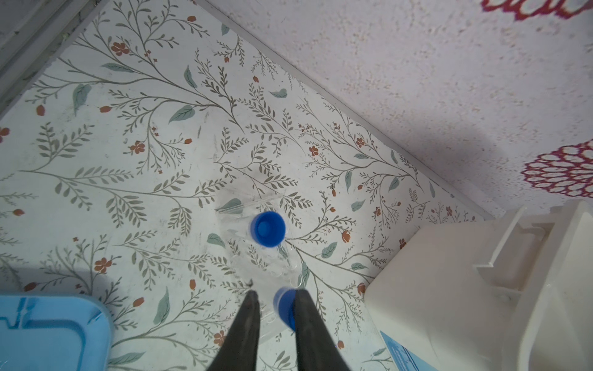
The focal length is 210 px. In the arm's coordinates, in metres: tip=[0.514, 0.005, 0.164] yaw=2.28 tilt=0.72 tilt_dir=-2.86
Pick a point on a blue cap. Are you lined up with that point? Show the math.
Blue cap: at (285, 295)
Spot straight below the gripper: (270, 296)
Gap right in the image: about 0.006 m
Gap up in the image: about 0.001 m
Image right, in the arm's axes = (cos(yaw), sin(yaw)) = (cos(2.28), sin(2.28)) = (-0.651, 0.759)
Image up, in the arm's axes = (-sin(yaw), cos(yaw)) = (-0.759, -0.651)
Move = gap right * image right + gap up * image up = 0.006 * (-0.651, 0.759) + 0.001 * (-0.759, -0.651) = (-0.005, 0.004) m
New position = tip + move = (0.514, 0.005) + (-0.005, 0.004) = (0.509, 0.009) m
Distance to move = sqrt((-0.005)^2 + 0.004^2) = 0.006 m
Lined up (within 0.02 m)? 0.006 < 0.02, so yes
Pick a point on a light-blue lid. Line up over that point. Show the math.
Light-blue lid: at (56, 331)
Spot straight below the gripper: (270, 296)
Gap right in the image: about -0.145 m
Gap up in the image: about -0.049 m
Image right, in the arm's axes = (cos(yaw), sin(yaw)) = (cos(2.28), sin(2.28)) = (-0.651, 0.759)
Image up, in the arm's axes = (-sin(yaw), cos(yaw)) = (-0.759, -0.651)
Move = gap right * image right + gap up * image up = -0.145 * (-0.651, 0.759) + (-0.049) * (-0.759, -0.651) = (0.132, -0.078) m
New position = tip + move = (0.514, 0.005) + (0.132, -0.078) = (0.646, -0.073) m
Distance to move = sqrt(0.132^2 + (-0.078)^2) = 0.153 m
Already lined up (within 0.02 m)? 0.153 >= 0.02, so no
